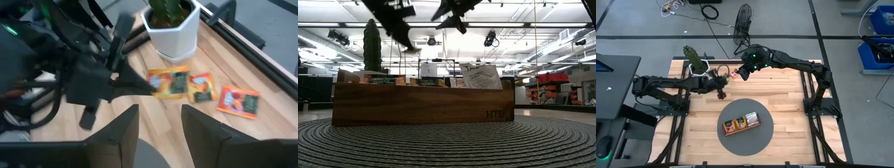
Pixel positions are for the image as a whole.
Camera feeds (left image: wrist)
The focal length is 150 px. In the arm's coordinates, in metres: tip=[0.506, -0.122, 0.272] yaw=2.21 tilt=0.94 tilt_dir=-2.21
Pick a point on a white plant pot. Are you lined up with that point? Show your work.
White plant pot: at (172, 32)
Where the gripper would land if it went straight down: (198, 152)
Error right in the image ≈ -0.007 m
Error up in the image ≈ 0.235 m
Image right, in the arm's axes = (cos(yaw), sin(yaw)) = (cos(2.21), sin(2.21)) = (-0.597, 0.803)
Image up, in the arm's axes = (-sin(yaw), cos(yaw)) = (-0.803, -0.597)
Move = error right × image right + error up × image up = -0.007 × (-0.597, 0.803) + 0.235 × (-0.803, -0.597) = (-0.185, -0.146) m
New position = tip + move = (0.506, -0.122) + (-0.185, -0.146) = (0.321, -0.268) m
Length of the move = √((-0.185)² + (-0.146)²) = 0.236 m
Lined up (within 0.02 m)? 0.236 ≥ 0.02, so no
